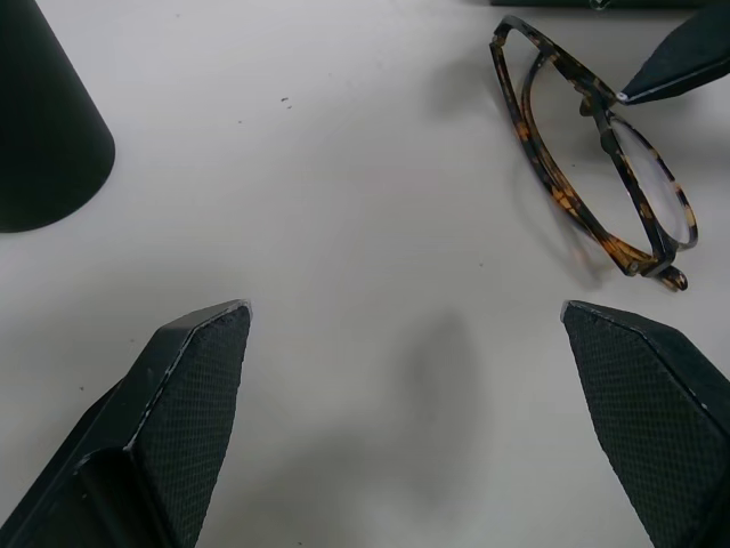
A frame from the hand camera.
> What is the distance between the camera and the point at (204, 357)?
7.6 cm
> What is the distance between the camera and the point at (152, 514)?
5.9 cm
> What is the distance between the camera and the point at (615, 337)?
8.2 cm
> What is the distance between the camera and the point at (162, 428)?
6.2 cm
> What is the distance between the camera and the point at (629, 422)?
7.7 cm
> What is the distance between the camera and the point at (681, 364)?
6.7 cm
